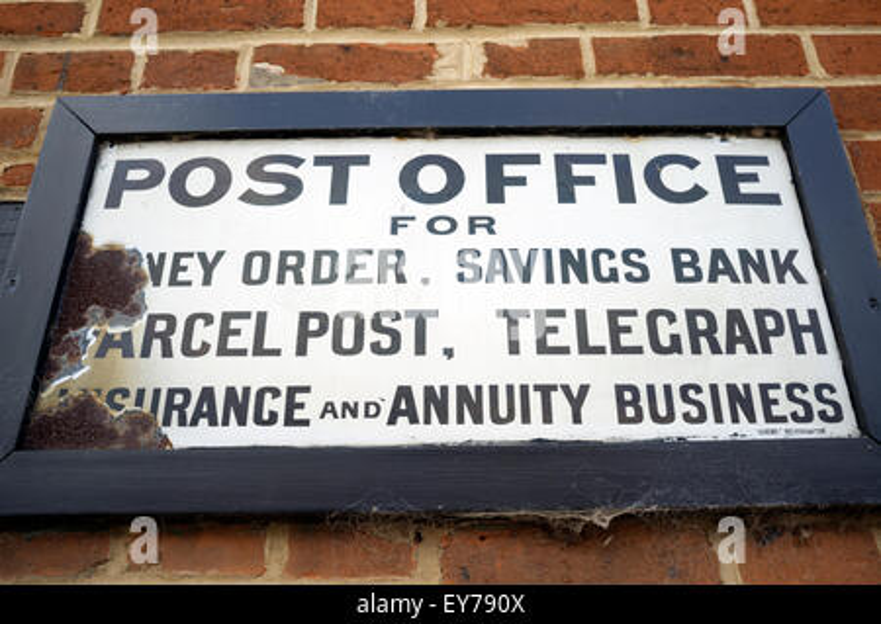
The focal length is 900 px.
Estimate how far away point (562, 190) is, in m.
0.842
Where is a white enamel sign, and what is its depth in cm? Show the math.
Position in the image: (464, 290)
Endpoints: (83, 331), (823, 302)
Apparent size = sqrt((823 - 83)**2 + (331 - 302)**2) = 741 px
Real size ~ 65.5 cm
Distance = focal length * real size / apparent size = 900 * 65.5 / 741 = 79.6 cm
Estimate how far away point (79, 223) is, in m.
0.835
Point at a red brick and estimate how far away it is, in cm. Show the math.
Position in the image: (580, 554)
Endpoints: (441, 556), (713, 554)
Apparent size = sqrt((713 - 441)**2 + (556 - 554)**2) = 272 px
Real size ~ 21.7 cm
Distance = focal length * real size / apparent size = 900 * 21.7 / 272 = 71.8 cm
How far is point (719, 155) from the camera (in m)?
0.860
